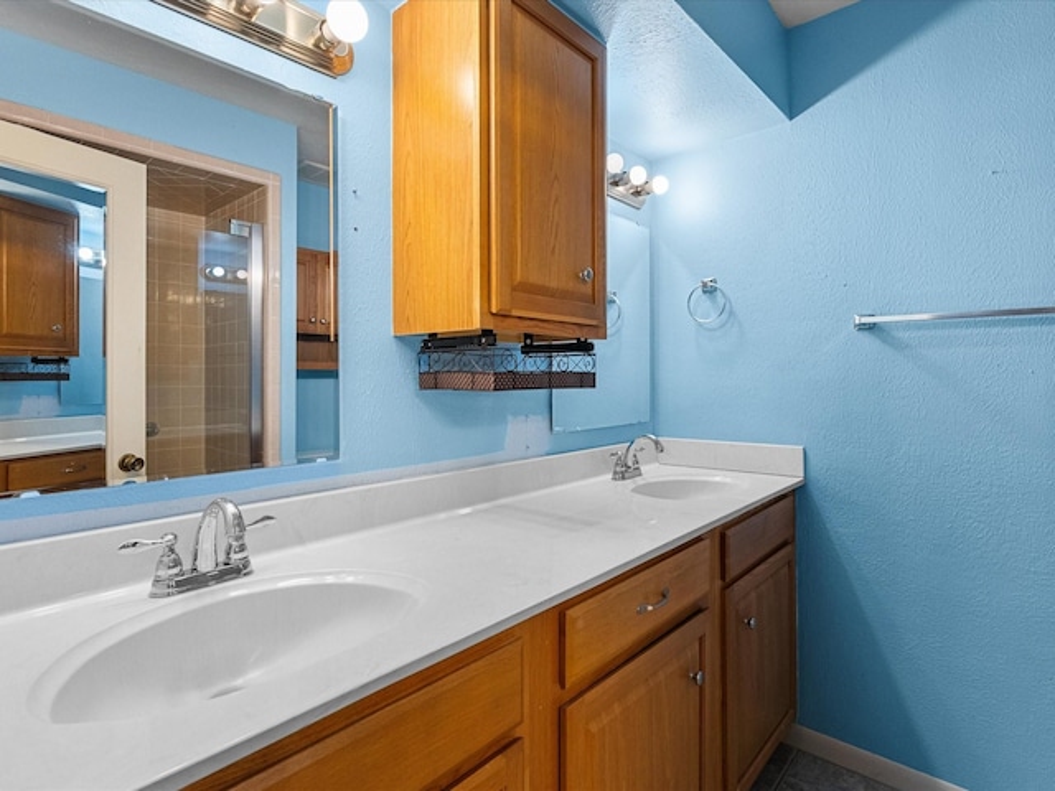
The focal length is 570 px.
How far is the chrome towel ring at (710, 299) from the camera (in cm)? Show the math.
Opposite edges: (708, 277), (708, 327)
Actual span ≈ 18.9 cm
Span in the image = 327 − 277 = 50 px
Depth = focal length × actual span / span in the image = 570 × 18.9 / 50 = 215.5 cm
